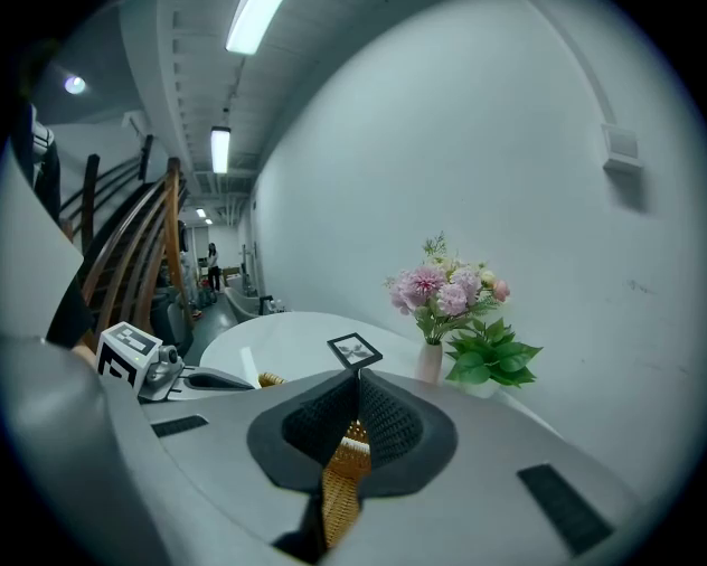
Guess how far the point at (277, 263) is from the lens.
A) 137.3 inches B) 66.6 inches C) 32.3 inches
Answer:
B)
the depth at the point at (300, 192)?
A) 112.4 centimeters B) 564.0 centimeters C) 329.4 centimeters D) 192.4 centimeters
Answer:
A)
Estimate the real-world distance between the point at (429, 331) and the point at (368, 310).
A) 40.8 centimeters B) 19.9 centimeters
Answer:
A)
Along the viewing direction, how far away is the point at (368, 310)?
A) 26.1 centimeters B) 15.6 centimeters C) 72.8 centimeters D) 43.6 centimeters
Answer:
C)
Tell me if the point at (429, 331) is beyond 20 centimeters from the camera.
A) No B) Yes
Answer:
B)
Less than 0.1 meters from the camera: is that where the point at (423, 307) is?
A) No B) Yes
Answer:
A)
